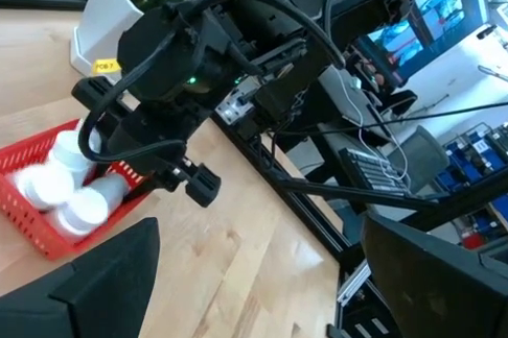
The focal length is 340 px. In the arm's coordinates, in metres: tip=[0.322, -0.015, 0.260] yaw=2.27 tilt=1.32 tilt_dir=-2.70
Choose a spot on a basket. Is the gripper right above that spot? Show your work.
Basket: pixel (22, 211)
Going straight down, the gripper lands: below the image
Gap right in the image ≈ -0.042 m
Gap up in the image ≈ 0.128 m
Image right, in the arm's axes = (cos(yaw), sin(yaw)) = (cos(2.27), sin(2.27)) = (-0.644, 0.765)
Image up, in the arm's axes = (-sin(yaw), cos(yaw)) = (-0.765, -0.644)
Move = gap right · image right + gap up · image up = -0.042 · (-0.644, 0.765) + 0.128 · (-0.765, -0.644) = (-0.071, -0.115) m
New position = tip + move = (0.322, -0.015) + (-0.071, -0.115) = (0.251, -0.130) m
Length of the move = √((-0.071)² + (-0.115)²) = 0.135 m
Lined up (within 0.02 m)? 0.135 ≥ 0.02, so no
